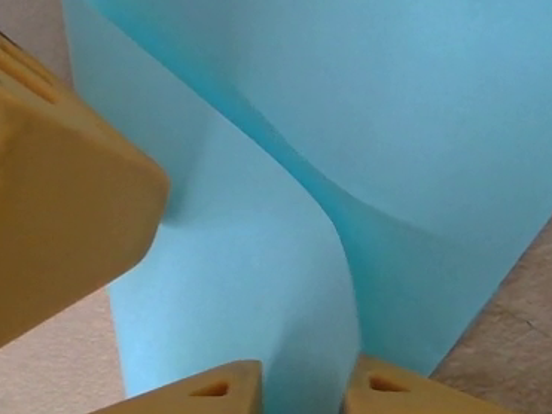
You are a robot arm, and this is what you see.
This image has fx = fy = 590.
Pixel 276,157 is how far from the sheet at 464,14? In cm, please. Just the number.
3.8

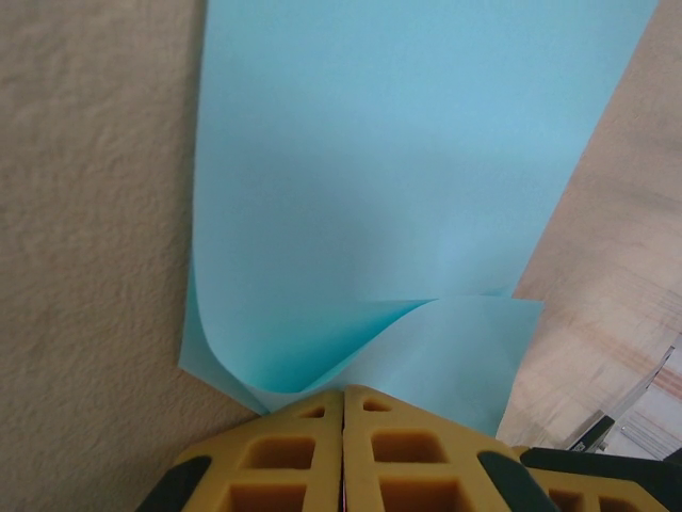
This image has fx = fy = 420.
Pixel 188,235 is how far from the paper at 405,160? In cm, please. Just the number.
3.9

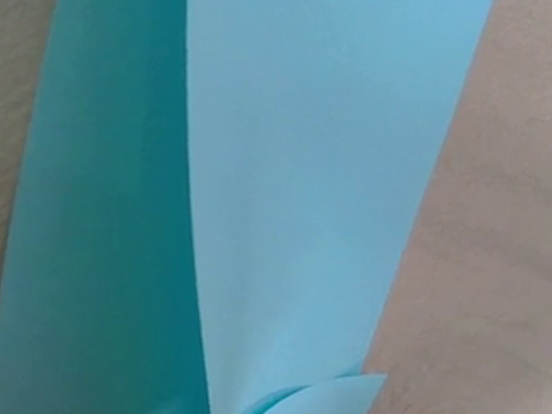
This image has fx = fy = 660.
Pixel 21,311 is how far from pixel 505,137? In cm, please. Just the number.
13.6

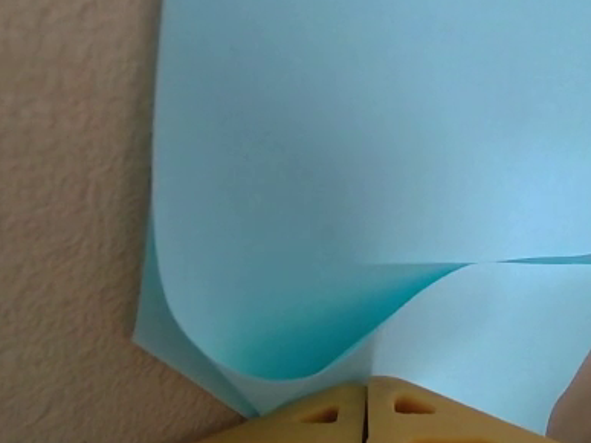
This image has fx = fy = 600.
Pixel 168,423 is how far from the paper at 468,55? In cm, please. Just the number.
5.8

